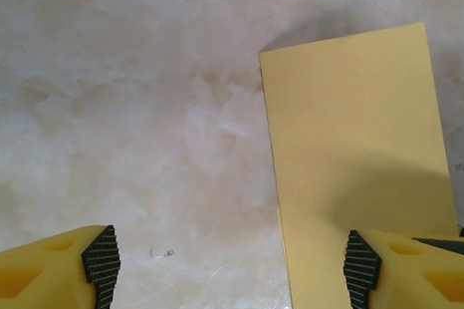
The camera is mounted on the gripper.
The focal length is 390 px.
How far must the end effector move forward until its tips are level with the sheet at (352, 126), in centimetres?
12.9 cm.
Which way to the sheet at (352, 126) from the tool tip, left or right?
Right.
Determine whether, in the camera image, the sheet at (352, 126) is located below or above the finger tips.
Above.
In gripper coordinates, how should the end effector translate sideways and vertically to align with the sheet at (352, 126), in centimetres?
Right: 7.0 cm; down: 3.9 cm.
